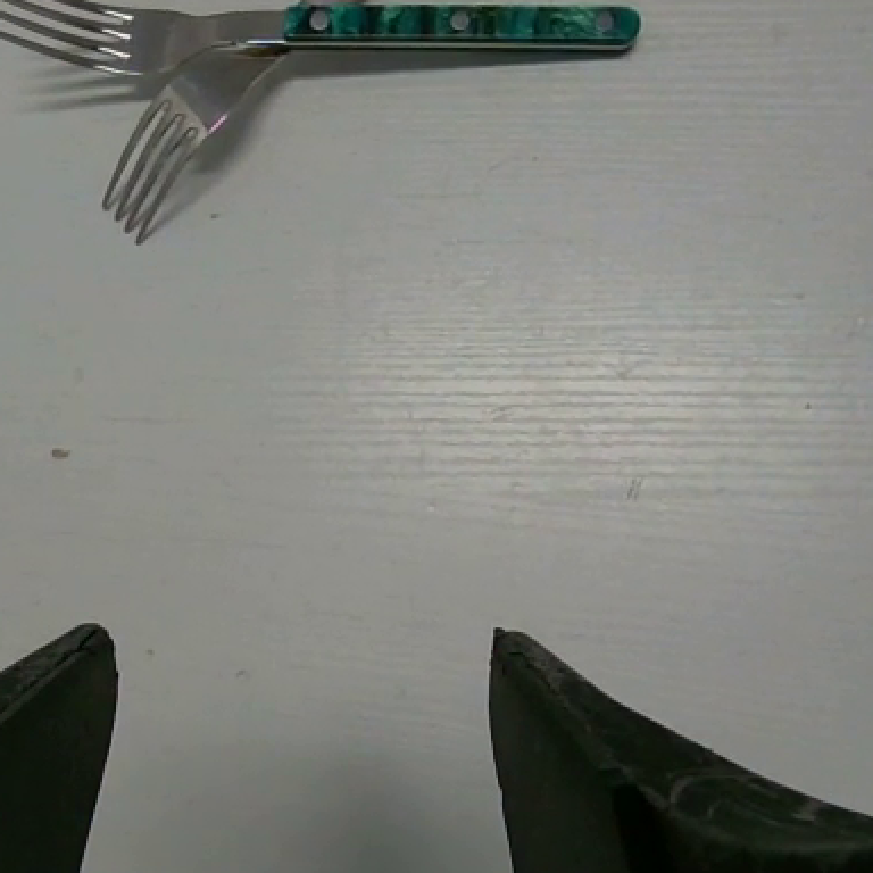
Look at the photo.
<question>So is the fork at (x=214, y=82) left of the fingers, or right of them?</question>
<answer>Should be left.</answer>
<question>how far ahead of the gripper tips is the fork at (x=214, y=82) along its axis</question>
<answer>23.6cm in the pointing direction.</answer>
